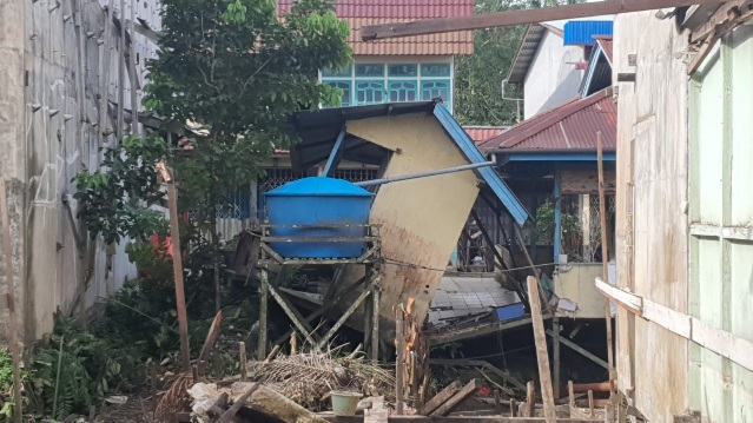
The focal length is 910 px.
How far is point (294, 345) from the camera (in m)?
10.562
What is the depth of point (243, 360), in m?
8.859
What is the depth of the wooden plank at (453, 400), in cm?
687.9
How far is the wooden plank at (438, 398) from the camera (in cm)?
708.2
